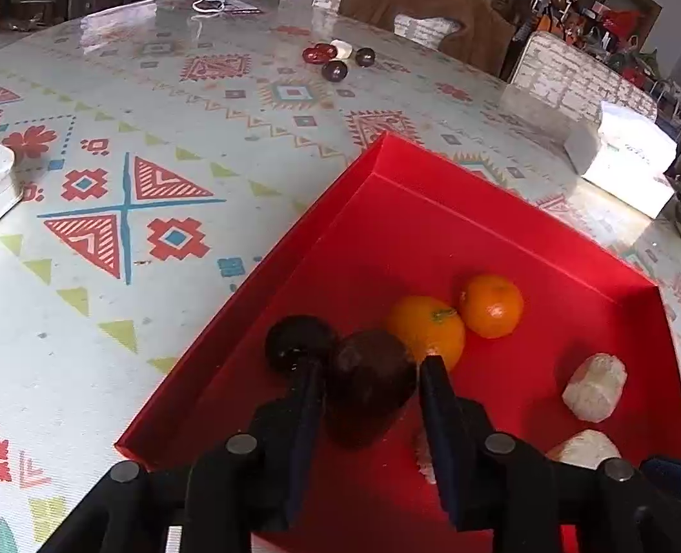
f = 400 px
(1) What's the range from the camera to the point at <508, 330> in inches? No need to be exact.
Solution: Looks like 7 inches.
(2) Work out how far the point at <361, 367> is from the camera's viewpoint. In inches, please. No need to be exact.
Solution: Maybe 4 inches.
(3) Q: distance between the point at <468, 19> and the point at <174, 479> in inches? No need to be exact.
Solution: Close to 38 inches.
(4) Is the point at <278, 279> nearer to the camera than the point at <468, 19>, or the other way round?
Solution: The point at <278, 279> is closest.
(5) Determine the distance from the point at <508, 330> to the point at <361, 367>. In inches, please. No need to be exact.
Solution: Looks like 4 inches.
